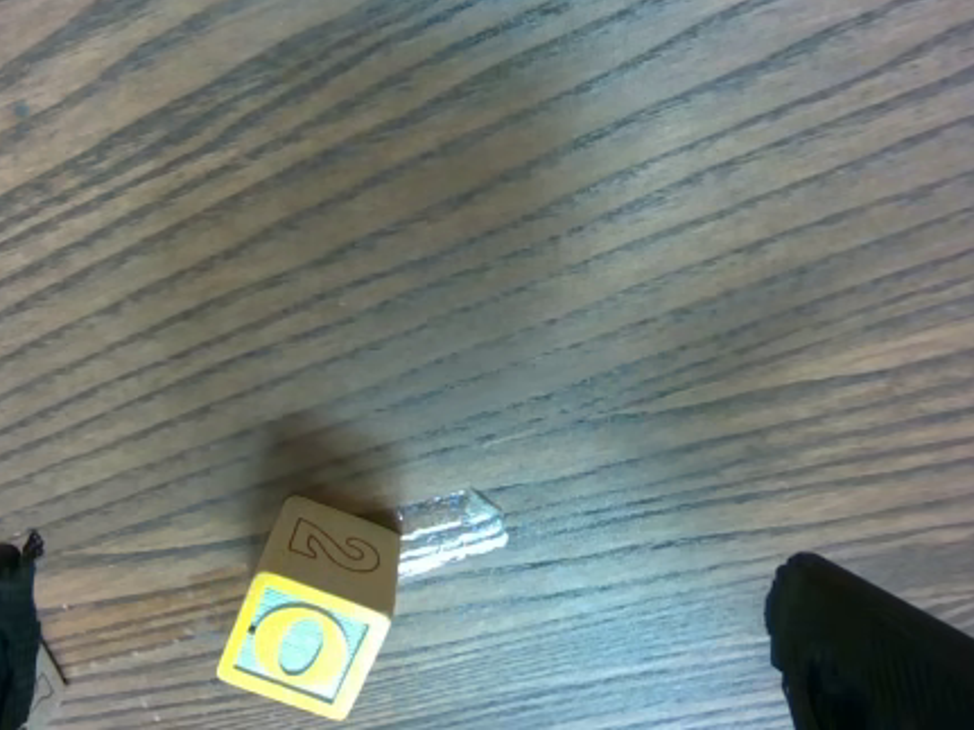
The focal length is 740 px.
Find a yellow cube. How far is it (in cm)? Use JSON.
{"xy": [315, 618], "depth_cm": 15.0}
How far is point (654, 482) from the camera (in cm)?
17.0
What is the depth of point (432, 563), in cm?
18.0
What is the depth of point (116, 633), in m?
0.191
